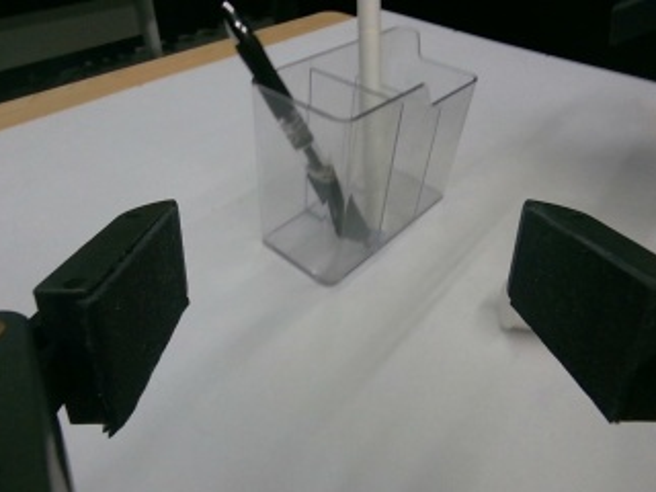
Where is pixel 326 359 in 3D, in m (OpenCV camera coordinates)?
(-0.001, 0.056, 0.218)

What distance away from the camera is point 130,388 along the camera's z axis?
7.9cm

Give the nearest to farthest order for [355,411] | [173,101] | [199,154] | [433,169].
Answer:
1. [355,411]
2. [433,169]
3. [199,154]
4. [173,101]

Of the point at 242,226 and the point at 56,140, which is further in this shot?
the point at 56,140

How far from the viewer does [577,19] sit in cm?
67.9

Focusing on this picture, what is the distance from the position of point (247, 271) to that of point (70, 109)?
0.265m

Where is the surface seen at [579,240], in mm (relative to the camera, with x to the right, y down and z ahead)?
(47, -1, 85)

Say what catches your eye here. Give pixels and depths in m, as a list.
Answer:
- white pen [370, 52]: 0.252 m
- holder [365, 154]: 0.206 m
- black pen [288, 113]: 0.201 m

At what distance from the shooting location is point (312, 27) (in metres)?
0.632

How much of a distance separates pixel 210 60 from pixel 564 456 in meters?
0.528

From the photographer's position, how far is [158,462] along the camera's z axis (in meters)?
0.178

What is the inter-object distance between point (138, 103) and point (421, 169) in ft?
0.938

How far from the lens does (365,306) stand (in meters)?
0.244

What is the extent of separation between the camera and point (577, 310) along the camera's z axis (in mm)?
87

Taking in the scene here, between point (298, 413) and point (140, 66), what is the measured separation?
0.475 metres

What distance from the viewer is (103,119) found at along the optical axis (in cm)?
38.2

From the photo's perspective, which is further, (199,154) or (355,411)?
(199,154)

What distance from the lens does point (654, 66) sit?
1.948 feet
